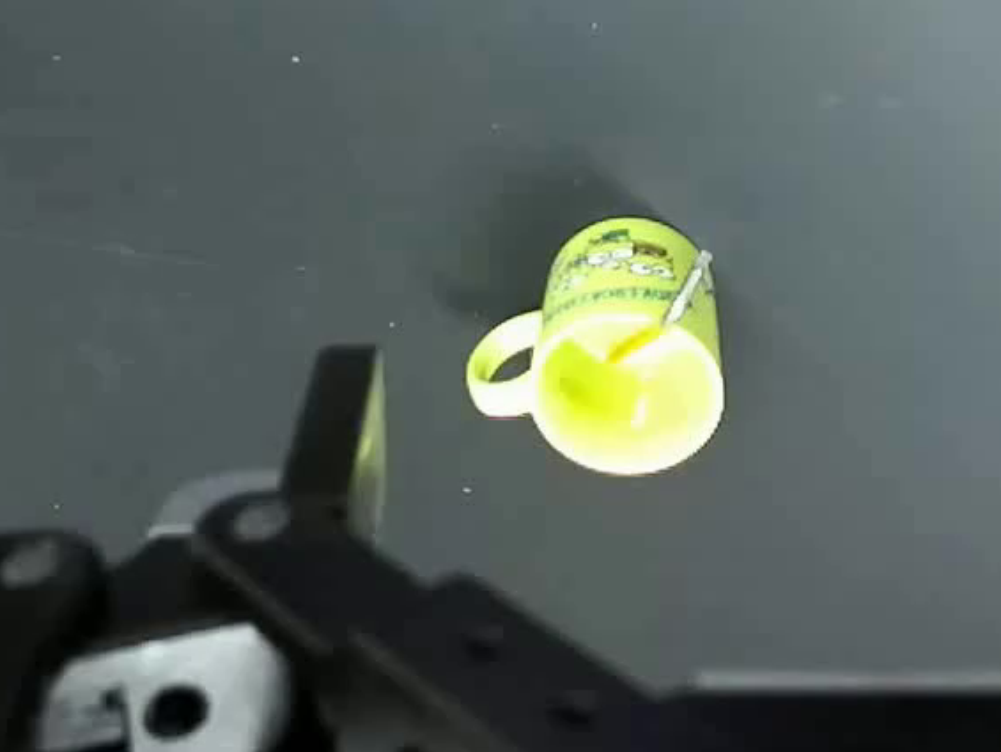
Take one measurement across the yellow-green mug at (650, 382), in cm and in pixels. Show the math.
True size ≈ 10.0 cm
Opposite edges: (545, 290), (709, 434)
Apparent size = √((709 - 545)² + (434 - 290)²) = 218 px
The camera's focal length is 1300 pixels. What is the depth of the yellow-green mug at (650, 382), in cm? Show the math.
Depth = focal length · true size / apparent size = 1300 · 10.0 / 218 = 59.6 cm
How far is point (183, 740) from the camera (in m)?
0.115
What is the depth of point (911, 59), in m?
0.593
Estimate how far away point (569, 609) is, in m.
0.775
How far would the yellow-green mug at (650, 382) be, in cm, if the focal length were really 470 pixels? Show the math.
Depth = focal length · true size / apparent size = 470 · 10.0 / 218 = 21.6 cm
